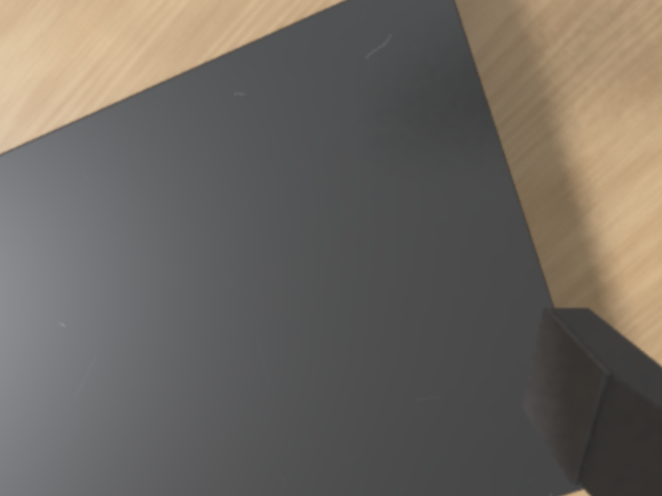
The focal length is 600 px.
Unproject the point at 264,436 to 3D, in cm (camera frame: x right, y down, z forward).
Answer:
(-2.7, 7.3, 23.0)

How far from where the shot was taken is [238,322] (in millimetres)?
219

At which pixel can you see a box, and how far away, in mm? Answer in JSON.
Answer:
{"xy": [240, 313], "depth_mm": 218}

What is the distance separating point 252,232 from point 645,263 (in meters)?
0.163

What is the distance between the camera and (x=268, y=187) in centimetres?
20.9

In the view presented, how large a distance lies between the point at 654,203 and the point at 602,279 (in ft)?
0.117

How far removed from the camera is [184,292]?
0.704ft

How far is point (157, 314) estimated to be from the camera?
216 millimetres

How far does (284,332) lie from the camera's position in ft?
0.725

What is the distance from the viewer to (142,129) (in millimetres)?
201

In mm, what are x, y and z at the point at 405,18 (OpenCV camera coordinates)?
(24, -75, 200)

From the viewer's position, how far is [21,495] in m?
0.228

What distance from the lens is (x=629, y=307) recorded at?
26.4cm
